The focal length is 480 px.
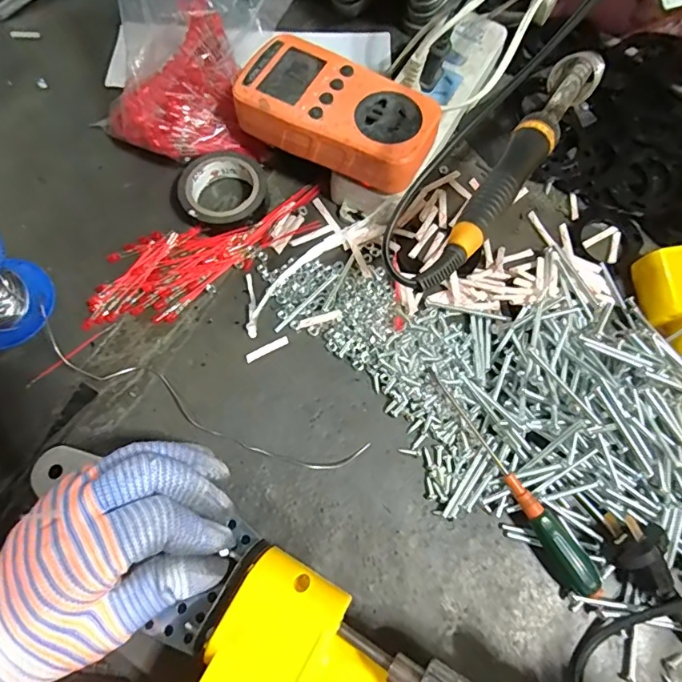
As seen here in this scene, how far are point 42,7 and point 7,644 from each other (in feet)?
1.604

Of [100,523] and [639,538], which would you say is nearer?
[100,523]

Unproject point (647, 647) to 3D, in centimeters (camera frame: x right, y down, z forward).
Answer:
(17.1, 17.1, 26.6)

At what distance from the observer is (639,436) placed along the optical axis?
10.89 inches

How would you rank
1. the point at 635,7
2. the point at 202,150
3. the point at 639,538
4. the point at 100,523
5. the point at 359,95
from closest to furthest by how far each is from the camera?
the point at 100,523 → the point at 639,538 → the point at 359,95 → the point at 202,150 → the point at 635,7

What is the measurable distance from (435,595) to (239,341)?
0.628ft

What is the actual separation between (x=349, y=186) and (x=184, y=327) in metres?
0.149

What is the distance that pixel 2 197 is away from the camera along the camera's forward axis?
13.69 inches

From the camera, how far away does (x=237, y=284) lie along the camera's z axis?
1.075 feet

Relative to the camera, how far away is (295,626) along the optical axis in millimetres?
216

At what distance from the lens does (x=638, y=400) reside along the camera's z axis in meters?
0.278

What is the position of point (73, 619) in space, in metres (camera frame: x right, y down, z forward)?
(-0.109, 0.113, 0.195)

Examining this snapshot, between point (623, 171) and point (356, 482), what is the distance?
30.6 cm

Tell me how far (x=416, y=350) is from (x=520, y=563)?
0.139 meters

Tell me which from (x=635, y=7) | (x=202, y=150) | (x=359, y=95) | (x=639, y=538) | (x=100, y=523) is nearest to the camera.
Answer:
(x=100, y=523)

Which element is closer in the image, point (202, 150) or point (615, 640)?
point (615, 640)

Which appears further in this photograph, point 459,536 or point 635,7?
point 635,7

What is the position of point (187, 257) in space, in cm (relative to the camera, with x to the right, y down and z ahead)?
(-10.6, -5.8, 33.0)

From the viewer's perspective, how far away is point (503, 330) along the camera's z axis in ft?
1.021

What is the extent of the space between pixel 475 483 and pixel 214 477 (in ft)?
0.492

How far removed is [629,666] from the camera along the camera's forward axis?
25.9 centimetres

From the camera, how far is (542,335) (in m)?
0.308

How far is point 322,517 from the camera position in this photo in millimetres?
280
